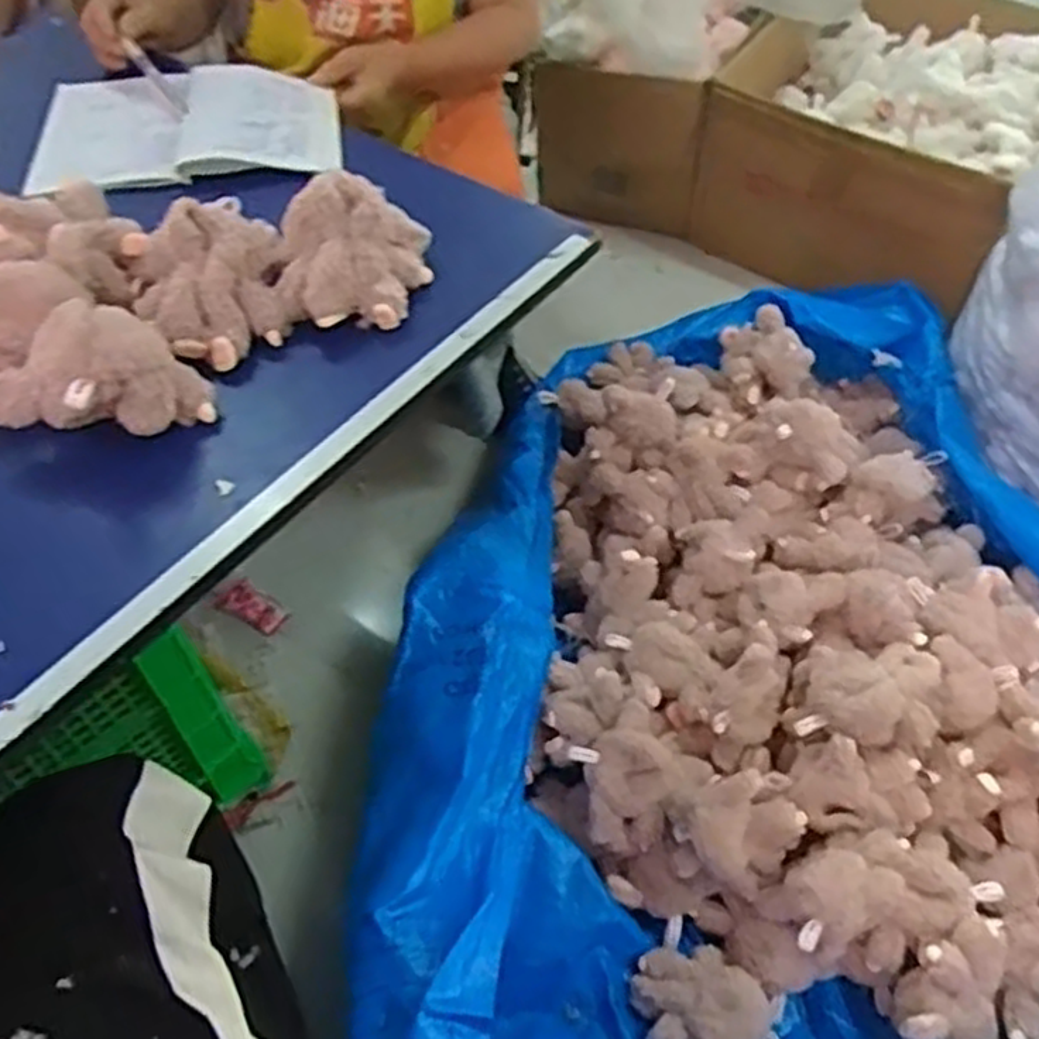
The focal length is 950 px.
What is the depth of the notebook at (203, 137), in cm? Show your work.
Opposite edges: (36, 143), (340, 117)
Physical size ~ 28.6 cm
Apparent size = sqrt((340 - 36)**2 + (143 - 117)**2) = 305 px
Distance = focal length * physical size / apparent size = 950 * 28.6 / 305 = 89.1 cm
